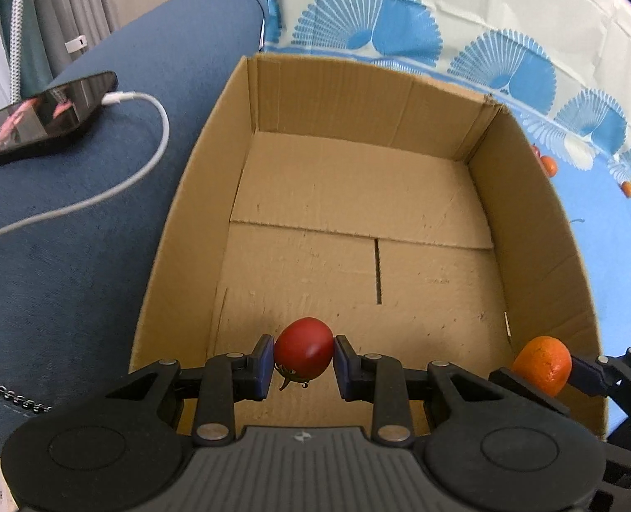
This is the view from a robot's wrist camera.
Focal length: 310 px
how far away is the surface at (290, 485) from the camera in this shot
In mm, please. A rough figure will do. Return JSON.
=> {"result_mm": 44}
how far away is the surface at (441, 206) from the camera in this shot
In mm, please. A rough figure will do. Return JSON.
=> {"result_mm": 311}
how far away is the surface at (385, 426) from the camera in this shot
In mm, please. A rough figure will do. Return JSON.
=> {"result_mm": 60}
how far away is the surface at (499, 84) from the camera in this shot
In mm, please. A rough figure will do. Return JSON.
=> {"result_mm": 480}
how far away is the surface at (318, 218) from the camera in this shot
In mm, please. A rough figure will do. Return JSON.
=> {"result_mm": 285}
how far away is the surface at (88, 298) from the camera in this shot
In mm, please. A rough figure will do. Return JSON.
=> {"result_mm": 139}
